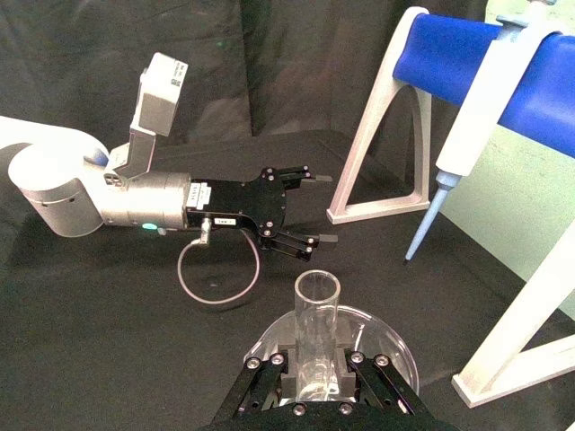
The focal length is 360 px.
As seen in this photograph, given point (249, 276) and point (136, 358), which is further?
point (249, 276)

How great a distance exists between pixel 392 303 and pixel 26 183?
14.76 inches

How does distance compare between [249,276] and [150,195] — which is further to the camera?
[249,276]

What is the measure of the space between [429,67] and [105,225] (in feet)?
1.504

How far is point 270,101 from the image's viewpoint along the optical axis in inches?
29.70

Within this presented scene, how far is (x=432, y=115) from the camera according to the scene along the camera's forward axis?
30.67 inches

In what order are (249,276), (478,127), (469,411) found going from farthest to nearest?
(249,276), (469,411), (478,127)

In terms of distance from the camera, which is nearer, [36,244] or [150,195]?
[150,195]

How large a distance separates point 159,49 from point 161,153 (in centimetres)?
19.2

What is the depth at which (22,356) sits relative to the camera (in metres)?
0.333

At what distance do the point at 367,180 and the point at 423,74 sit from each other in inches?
10.48

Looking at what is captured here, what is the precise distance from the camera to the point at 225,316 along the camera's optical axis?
374 mm

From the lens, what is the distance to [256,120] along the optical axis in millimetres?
770

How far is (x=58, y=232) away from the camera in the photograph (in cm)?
34.8

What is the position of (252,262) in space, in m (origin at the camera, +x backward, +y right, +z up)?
(-0.441, -0.043, -0.058)

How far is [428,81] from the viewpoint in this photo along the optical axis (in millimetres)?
359

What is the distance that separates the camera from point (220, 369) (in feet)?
1.065

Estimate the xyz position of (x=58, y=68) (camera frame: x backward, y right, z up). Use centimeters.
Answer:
(-60.7, -39.5, 25.6)

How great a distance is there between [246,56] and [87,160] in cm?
44.8

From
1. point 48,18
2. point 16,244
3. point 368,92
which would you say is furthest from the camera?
point 368,92

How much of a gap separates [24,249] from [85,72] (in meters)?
0.340

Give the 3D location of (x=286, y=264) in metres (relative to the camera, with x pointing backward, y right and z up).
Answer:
(-0.440, -0.001, -0.060)

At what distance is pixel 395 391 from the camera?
0.123m
